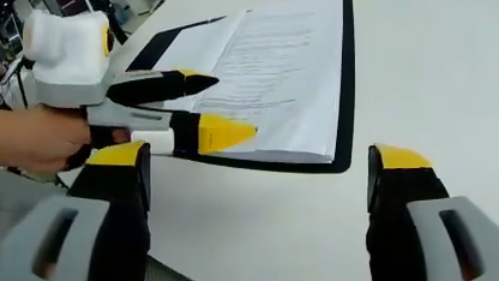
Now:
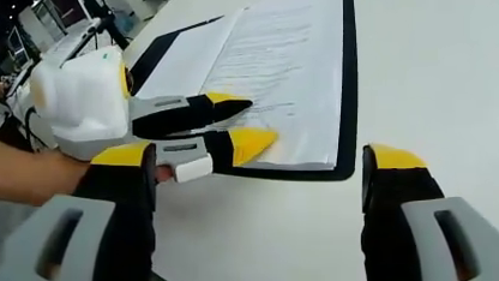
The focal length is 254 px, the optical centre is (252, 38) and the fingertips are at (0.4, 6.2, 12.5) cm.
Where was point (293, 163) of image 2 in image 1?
[292, 156]
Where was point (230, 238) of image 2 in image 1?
[230, 225]
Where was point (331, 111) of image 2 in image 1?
[330, 109]
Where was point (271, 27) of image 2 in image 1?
[273, 29]
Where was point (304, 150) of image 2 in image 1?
[302, 144]
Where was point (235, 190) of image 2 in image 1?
[235, 180]
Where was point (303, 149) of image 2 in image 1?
[301, 143]
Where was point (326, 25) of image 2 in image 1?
[327, 31]
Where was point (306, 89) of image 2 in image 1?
[306, 89]
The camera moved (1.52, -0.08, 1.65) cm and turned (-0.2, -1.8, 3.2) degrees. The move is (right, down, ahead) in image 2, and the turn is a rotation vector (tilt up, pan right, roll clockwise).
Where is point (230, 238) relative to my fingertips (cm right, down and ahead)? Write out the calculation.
In image 1: (230, 225)
Lens distortion: too large to triangulate
Depth by eye ≈ 16.1 cm
Right of the camera ≈ -1.8 cm
Down from the camera ≈ 16.5 cm
From the fingertips = (right, down, depth) - fingertips = (-1.8, 16.5, 16.1) - (0.4, 6.2, 12.5) = (-2.2, 10.3, 3.6) cm
Would the fingertips close on that exact spot? no
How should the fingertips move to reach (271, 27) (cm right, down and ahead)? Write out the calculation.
In image 1: (273, 29)
Lens distortion: small
Corrected for the turn = (273, 29) rotated by (0.2, 1.8, -3.2) degrees = (280, 27)
Shift in x = 280 - 271 = 9 px, too small to triangulate
Depth by eye ≈ 37.8 cm
Right of the camera ≈ 2.8 cm
Down from the camera ≈ -1.8 cm
From the fingertips = (right, down, depth) - fingertips = (2.8, -1.8, 37.8) - (0.4, 6.2, 12.5) = (2.4, -8.0, 25.3) cm
Would the fingertips close on that exact spot? no
